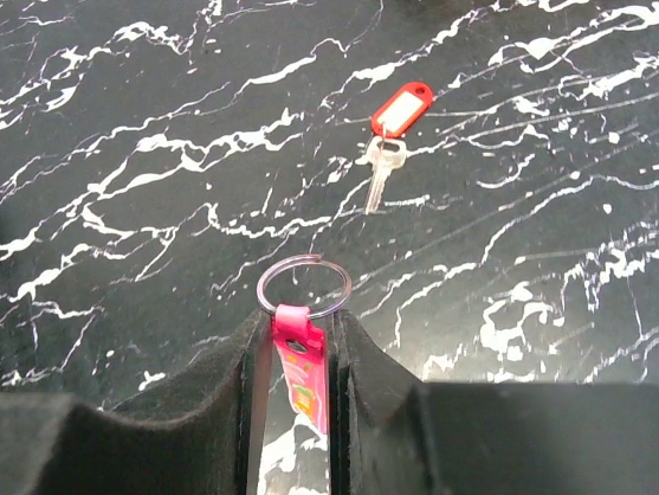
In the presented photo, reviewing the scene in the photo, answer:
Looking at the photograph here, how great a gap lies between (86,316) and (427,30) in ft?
0.973

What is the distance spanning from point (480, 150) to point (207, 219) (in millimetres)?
177

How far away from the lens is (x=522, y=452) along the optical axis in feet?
0.101

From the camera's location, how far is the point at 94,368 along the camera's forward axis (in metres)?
0.269

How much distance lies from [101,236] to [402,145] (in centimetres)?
20.3

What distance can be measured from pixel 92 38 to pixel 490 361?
371 mm

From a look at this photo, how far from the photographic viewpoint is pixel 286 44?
13.38 inches

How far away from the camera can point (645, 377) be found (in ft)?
0.778

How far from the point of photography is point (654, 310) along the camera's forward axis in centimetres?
24.8

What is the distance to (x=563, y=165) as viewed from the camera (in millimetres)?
284

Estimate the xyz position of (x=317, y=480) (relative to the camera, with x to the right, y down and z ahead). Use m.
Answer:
(-0.006, 0.120, 0.236)

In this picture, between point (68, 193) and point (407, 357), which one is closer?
point (407, 357)

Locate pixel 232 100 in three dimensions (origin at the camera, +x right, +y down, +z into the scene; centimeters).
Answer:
(-6.8, -10.3, 32.7)

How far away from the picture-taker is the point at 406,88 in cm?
31.2

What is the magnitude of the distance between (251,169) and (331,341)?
202 millimetres

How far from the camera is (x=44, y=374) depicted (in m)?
0.271

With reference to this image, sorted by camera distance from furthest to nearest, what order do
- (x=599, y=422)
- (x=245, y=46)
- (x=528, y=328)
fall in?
(x=245, y=46) → (x=528, y=328) → (x=599, y=422)

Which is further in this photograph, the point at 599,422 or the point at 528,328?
the point at 528,328

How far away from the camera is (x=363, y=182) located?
0.293 meters

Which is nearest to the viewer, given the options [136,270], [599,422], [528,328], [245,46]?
[599,422]

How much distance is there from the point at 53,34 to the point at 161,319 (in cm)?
26.0

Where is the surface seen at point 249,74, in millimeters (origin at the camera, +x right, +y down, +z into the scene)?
(-57, -123, 334)

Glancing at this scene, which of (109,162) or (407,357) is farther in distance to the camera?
(109,162)
